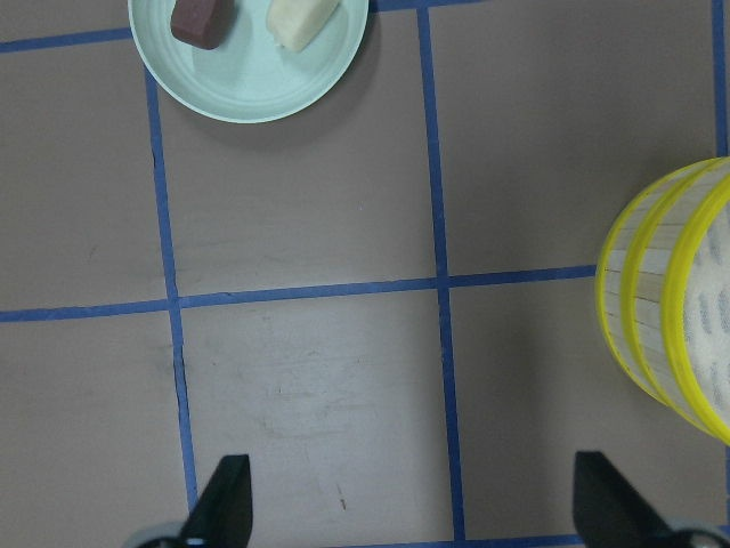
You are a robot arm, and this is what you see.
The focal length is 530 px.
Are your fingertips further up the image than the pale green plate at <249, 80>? no
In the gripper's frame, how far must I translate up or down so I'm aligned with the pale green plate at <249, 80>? up 19 cm
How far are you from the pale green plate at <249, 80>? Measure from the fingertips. around 39 cm
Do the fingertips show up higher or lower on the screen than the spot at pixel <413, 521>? higher
